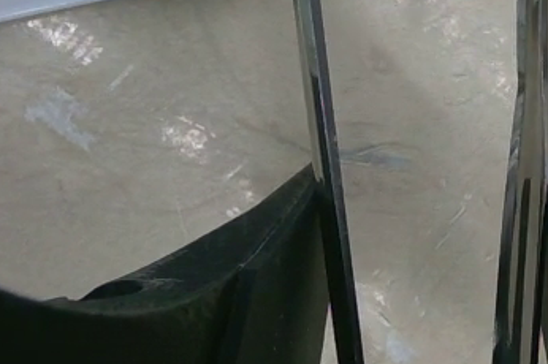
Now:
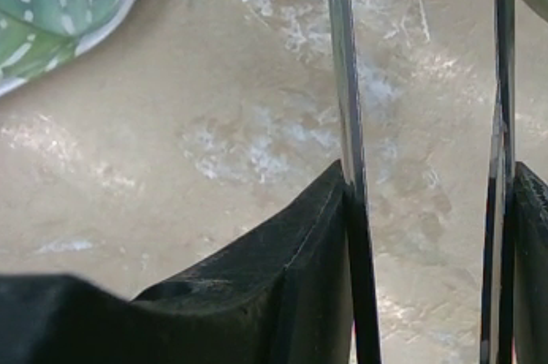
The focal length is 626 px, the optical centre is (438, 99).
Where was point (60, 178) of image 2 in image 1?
[397, 68]
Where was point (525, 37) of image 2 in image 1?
out of view
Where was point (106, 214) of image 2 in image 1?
[439, 131]
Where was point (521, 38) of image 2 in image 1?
out of view
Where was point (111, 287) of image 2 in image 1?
[414, 225]
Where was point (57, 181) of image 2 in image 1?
[391, 71]
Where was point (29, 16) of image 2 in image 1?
out of view
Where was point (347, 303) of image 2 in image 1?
on the gripper
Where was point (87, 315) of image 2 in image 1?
on the gripper
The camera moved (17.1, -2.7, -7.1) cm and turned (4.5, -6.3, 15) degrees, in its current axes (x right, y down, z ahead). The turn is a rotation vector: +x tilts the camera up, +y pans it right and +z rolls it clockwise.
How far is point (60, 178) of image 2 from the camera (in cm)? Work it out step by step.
Same point in image 1: (397, 68)
Lens distortion: small
Corrected for the turn = (397, 68) rotated by (-4.5, 6.3, -15) degrees = (465, 119)
Disparity in x = 465 - 60 = 405 px
Pixels from centre = 465 - 438 = 27 px
Depth = (focal length * move right - pixels from centre * move ahead) / disparity = (626 * 17.1 - 27 * (-7.1)) / 405 = (10704.6 - (-191.7)) / 405 = 10896.3 / 405 = 26.9 cm
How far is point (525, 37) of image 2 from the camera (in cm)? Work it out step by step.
Same point in image 1: out of view, so can't triangulate
Estimated depth ≈ 28.6 cm
